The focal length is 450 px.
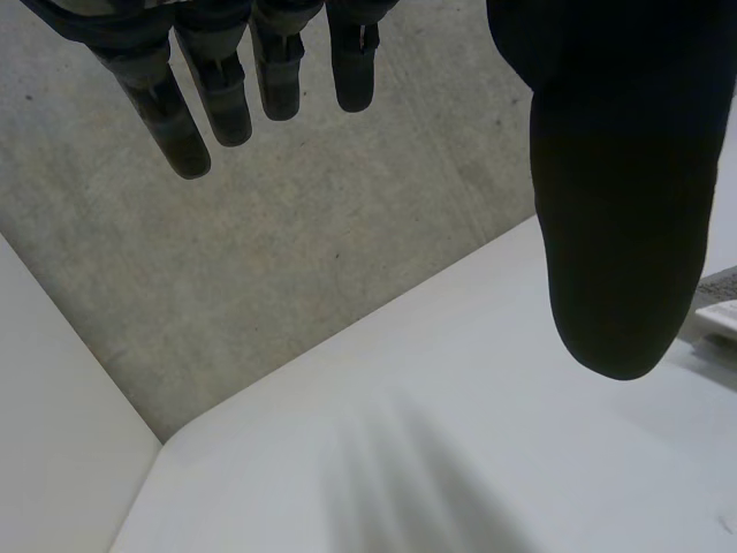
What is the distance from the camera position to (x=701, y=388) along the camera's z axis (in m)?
0.248

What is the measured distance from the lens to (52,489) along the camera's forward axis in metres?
0.415

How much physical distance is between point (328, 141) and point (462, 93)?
20.8 centimetres

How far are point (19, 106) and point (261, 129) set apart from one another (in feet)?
0.974

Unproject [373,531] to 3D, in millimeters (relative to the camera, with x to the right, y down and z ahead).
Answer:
(2, 152, 271)

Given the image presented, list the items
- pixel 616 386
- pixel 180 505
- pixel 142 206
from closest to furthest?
pixel 616 386 → pixel 180 505 → pixel 142 206

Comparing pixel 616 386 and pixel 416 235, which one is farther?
pixel 416 235

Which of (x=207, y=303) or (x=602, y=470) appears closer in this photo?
(x=602, y=470)

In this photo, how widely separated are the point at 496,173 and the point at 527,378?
16.81 inches

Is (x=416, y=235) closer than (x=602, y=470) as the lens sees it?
No

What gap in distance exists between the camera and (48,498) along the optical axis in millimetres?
405

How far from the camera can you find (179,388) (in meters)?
0.653

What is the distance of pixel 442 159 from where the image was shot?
666 millimetres

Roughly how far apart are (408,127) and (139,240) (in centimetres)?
40.5

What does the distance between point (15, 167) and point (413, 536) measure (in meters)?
0.641

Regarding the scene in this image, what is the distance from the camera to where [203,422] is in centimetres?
62.6

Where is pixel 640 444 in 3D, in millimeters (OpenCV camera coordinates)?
(143, 86, 236)

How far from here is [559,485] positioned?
9.36 inches

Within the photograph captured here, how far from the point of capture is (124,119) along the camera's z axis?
22.95 inches

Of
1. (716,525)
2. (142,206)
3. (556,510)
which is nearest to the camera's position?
(716,525)

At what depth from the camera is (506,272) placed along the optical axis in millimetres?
552

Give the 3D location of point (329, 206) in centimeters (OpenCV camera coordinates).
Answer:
(-5.7, -10.5, 64.9)

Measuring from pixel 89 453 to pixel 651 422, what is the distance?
536 mm
